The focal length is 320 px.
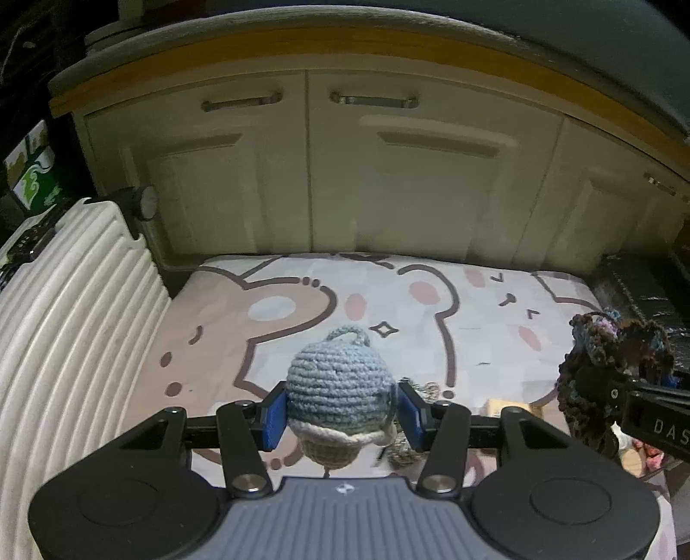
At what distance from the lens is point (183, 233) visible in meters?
0.48

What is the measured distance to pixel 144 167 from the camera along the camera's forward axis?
0.38m

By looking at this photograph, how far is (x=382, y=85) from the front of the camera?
0.31 m

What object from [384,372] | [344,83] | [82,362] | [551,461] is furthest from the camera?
[344,83]

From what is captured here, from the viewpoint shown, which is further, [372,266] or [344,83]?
[372,266]

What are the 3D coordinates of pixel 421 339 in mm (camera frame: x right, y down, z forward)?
(100, 31, 407)

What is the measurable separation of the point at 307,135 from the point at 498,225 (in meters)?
0.32

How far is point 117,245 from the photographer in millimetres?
311

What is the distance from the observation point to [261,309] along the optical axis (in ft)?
1.43

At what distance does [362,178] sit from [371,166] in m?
0.02

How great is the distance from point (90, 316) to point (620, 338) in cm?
46.0

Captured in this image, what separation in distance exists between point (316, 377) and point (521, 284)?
47.8cm

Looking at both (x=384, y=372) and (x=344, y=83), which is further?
(x=344, y=83)

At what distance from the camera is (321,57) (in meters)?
0.27

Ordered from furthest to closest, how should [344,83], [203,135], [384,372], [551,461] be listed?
[203,135]
[344,83]
[384,372]
[551,461]

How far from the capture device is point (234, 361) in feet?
1.24

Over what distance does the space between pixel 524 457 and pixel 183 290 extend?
20.06 inches

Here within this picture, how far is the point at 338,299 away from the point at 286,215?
0.15m

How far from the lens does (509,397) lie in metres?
0.35

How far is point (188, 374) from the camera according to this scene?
364 mm

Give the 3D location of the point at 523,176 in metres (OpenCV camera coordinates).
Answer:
(0.266, -0.205, 0.391)

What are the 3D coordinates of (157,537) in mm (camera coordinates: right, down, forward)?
(-33, 39, 39)

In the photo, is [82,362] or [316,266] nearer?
[82,362]
